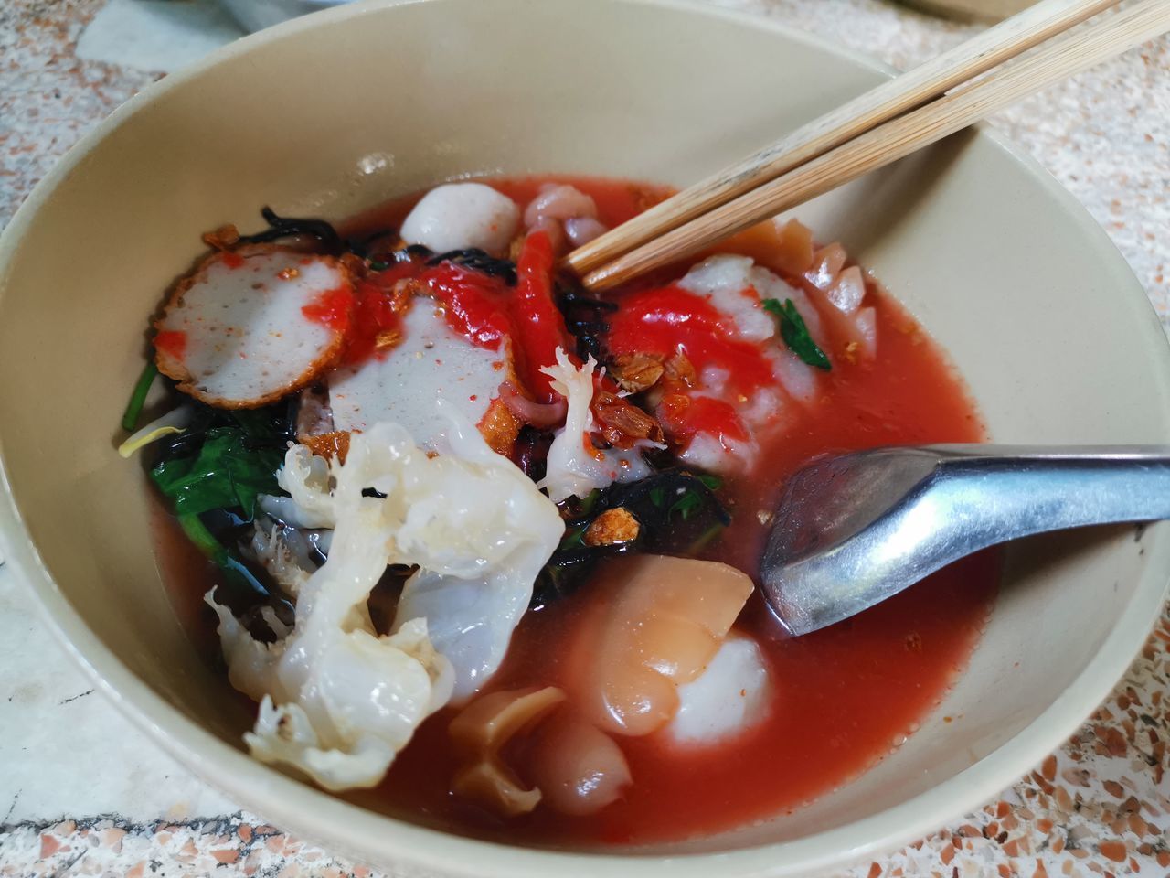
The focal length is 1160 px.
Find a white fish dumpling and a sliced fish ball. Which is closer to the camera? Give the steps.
White fish dumpling: at (462, 219), depth ≈ 23.1 cm
Sliced fish ball: at (253, 326), depth ≈ 20.7 cm
Depths: 20.7 < 23.1
Closer: sliced fish ball
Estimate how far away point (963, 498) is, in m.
0.165
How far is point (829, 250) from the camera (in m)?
0.234
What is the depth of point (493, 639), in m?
0.176
